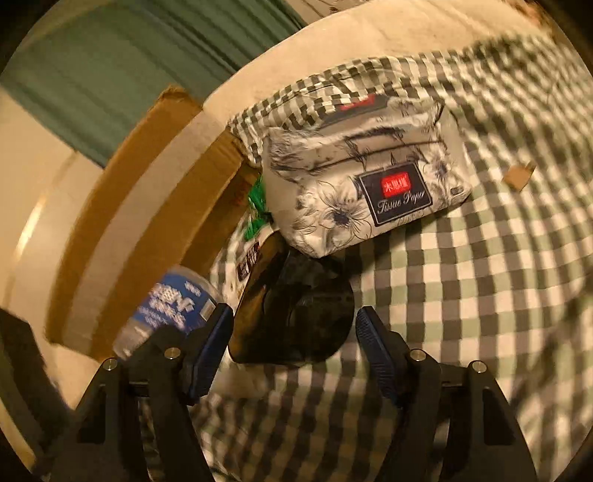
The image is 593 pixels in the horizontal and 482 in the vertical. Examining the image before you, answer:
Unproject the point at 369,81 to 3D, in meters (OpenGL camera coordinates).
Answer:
(0.073, 0.160, -0.180)

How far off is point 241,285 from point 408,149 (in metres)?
0.155

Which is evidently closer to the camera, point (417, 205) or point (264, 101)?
point (417, 205)

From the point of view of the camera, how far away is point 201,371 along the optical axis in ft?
0.226

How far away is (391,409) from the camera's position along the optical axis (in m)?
0.079

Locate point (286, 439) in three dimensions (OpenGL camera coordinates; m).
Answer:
(-0.006, -0.117, -0.098)

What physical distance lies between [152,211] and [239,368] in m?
0.141

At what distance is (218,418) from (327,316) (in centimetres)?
12.3

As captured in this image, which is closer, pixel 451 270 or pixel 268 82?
pixel 451 270

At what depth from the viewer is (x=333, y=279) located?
0.411 ft

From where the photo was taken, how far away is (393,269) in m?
0.114

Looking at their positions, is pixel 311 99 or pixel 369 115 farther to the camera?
pixel 311 99

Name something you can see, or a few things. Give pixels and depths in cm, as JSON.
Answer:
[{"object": "tissue pack", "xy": [363, 177], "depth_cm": 9.7}, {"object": "bed", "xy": [482, 297], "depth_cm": 7.8}]

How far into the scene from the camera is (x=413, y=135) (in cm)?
10.1

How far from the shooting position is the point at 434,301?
92 millimetres

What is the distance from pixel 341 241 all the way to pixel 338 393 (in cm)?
7.9

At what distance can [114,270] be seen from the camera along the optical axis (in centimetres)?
14.5

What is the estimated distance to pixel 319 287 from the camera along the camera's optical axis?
0.400ft
